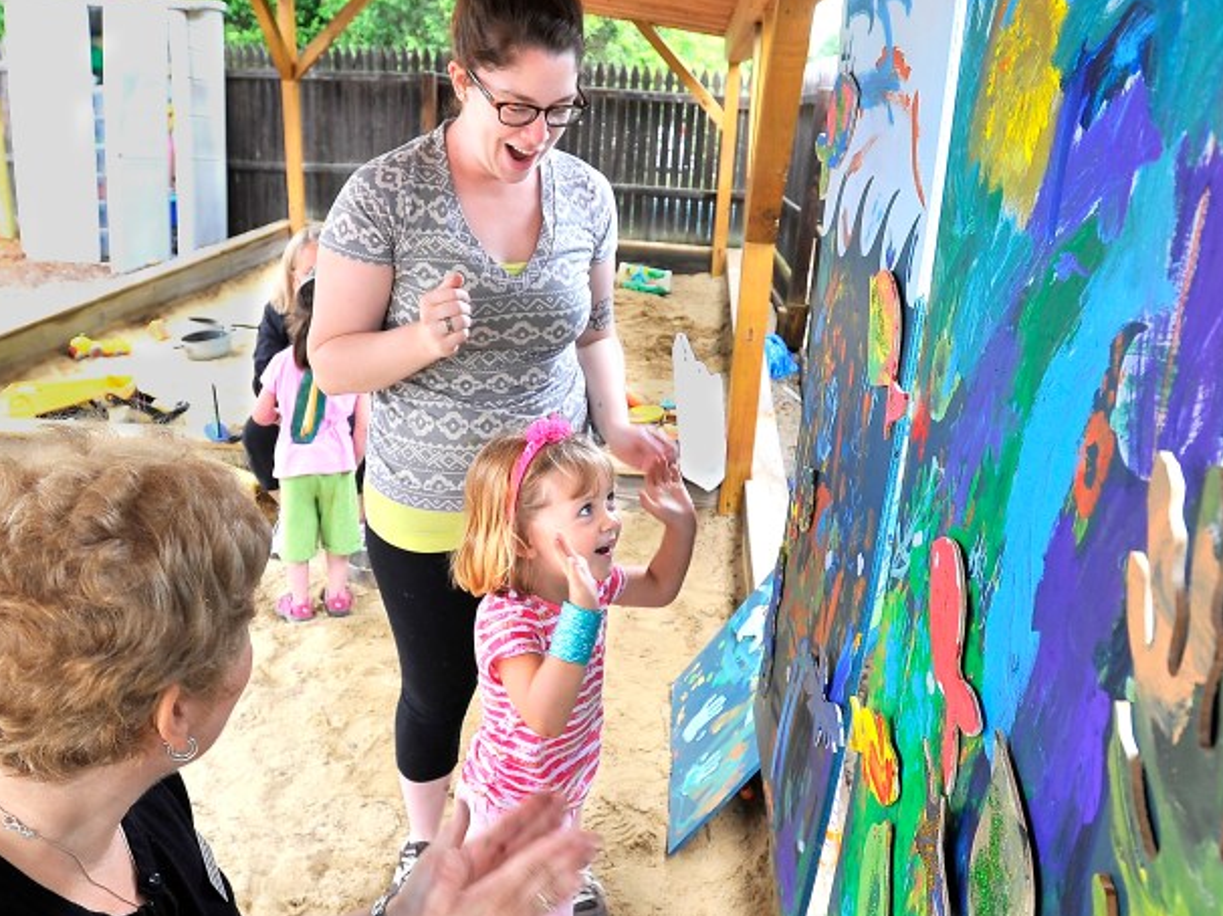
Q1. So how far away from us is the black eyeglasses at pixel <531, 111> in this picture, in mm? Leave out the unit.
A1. 1716

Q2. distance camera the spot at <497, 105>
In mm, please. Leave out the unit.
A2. 1701

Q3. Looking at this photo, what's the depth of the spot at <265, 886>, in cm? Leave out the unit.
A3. 229.5

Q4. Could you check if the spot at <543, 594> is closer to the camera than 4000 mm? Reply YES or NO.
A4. YES

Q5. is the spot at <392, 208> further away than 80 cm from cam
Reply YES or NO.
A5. YES

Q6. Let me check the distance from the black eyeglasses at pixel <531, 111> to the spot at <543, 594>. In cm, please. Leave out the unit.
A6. 57.2

